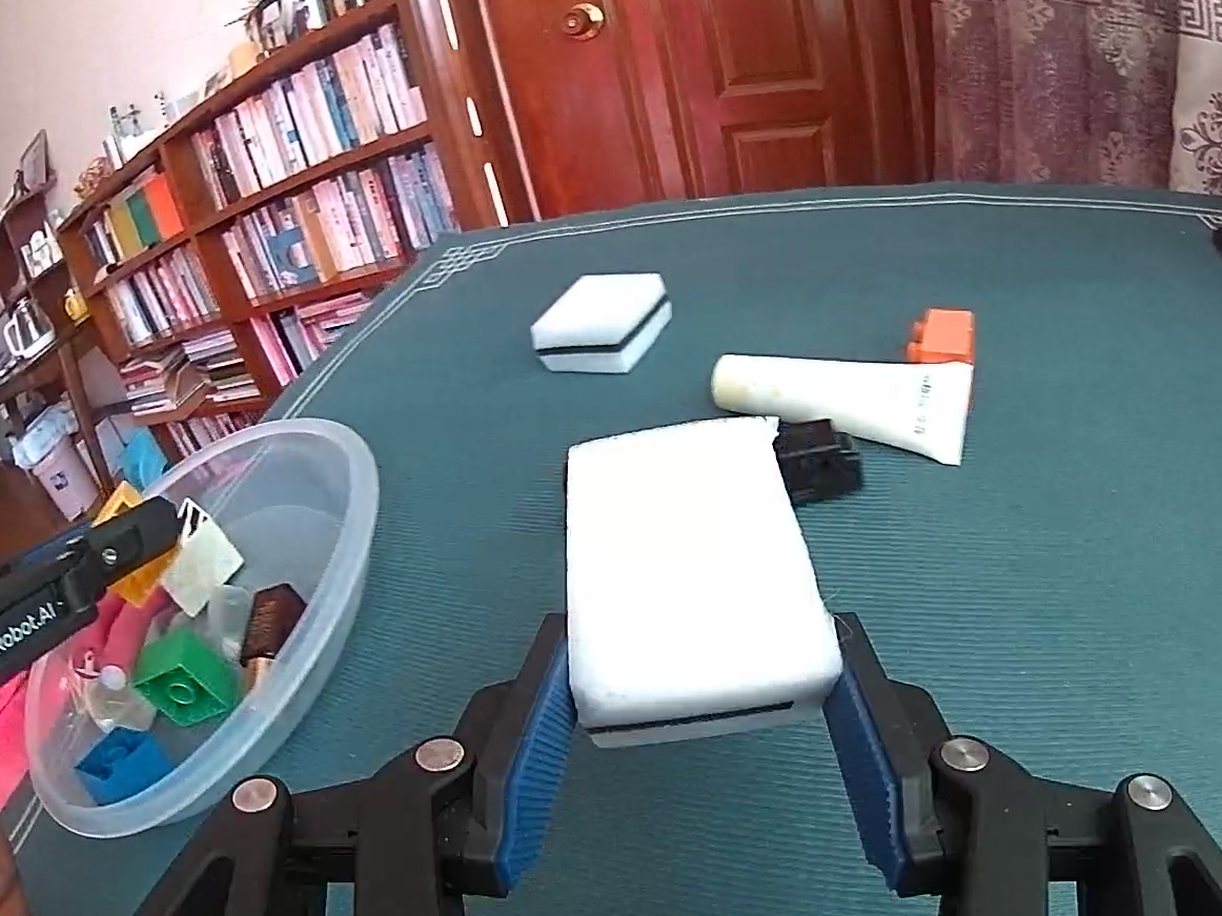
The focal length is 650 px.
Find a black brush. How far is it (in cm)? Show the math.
Position in the image: (817, 458)
Opposite edges: (811, 423), (825, 500)
Apparent size = √((825 − 811)² + (500 − 423)²) = 78 px
Real size ≈ 2.7 cm
Distance = focal length × real size ÷ apparent size = 650 × 2.7 ÷ 78 = 22.5 cm
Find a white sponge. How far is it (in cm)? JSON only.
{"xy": [686, 573], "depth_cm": 11.3}
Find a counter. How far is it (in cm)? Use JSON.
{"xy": [1180, 605], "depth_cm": 15.6}
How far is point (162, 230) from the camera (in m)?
1.225
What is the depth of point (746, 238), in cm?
42.1
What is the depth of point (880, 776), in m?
0.075
